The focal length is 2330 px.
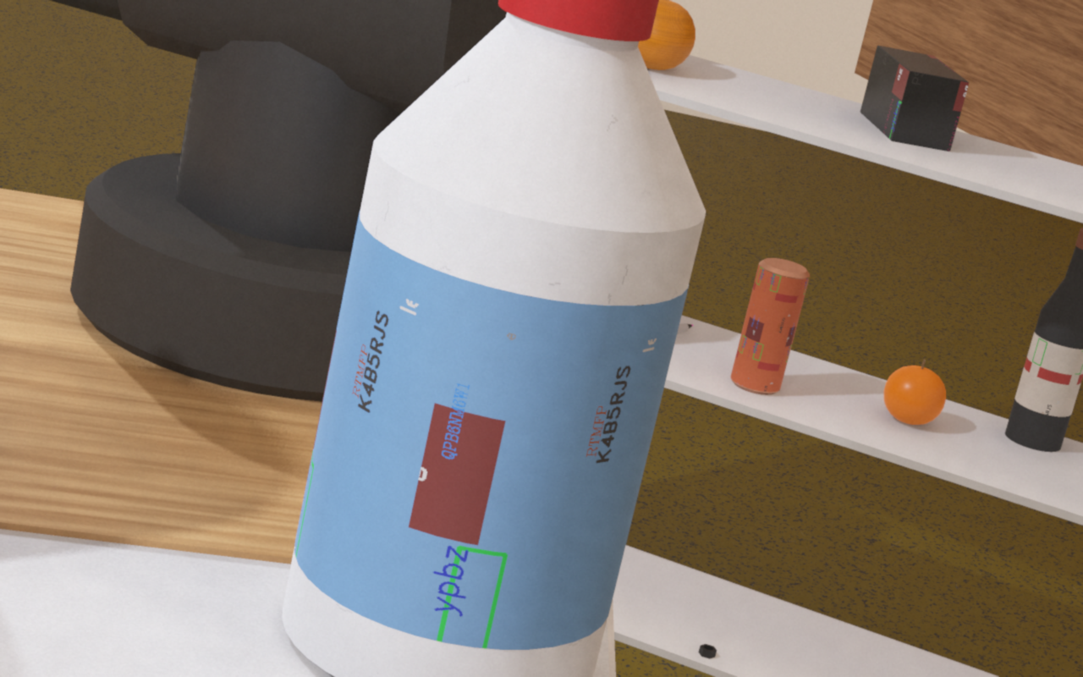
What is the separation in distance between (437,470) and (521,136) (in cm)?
6.5

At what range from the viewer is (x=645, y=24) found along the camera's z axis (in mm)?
439

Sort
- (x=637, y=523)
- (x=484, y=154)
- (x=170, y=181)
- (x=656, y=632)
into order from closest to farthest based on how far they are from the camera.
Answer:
(x=484, y=154) < (x=170, y=181) < (x=656, y=632) < (x=637, y=523)

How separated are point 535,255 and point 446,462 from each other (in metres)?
0.044

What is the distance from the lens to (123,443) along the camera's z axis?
1.806ft

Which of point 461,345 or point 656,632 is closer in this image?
point 461,345

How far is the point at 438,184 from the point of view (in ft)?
1.411

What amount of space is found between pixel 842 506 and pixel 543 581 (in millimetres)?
2573

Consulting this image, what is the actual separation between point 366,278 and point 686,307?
10.693 feet

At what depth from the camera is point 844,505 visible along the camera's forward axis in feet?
9.824

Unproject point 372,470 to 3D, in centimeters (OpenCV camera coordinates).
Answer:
(-3.2, 2.5, 44.8)

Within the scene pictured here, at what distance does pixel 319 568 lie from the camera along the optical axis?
18.17 inches

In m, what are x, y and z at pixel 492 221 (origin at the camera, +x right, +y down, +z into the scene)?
(-0.009, -0.021, 0.426)

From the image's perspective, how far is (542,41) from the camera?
0.436 meters

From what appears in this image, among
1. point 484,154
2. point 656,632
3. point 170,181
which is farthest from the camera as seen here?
point 656,632

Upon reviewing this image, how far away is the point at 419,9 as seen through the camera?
0.571 m

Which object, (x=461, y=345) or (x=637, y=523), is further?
(x=637, y=523)

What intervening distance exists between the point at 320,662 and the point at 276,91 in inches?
7.33

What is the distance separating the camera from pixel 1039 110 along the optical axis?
5.368m

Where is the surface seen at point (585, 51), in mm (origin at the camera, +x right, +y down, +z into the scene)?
(8, -54, 436)

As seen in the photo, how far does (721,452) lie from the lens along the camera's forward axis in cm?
308.6

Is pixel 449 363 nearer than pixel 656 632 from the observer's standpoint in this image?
Yes

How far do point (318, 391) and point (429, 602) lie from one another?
15.9cm
